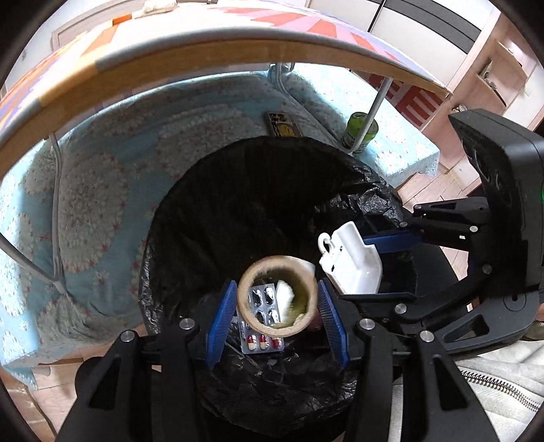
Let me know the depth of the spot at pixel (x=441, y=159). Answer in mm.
1442 mm
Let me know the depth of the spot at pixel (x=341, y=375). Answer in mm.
134 mm
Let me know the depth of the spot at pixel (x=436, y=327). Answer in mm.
79 mm
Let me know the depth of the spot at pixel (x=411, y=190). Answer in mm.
1146 mm
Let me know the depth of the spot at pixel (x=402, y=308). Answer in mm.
97 mm
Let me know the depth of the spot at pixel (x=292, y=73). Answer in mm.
558 mm
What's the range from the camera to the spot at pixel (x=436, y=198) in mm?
1197 mm
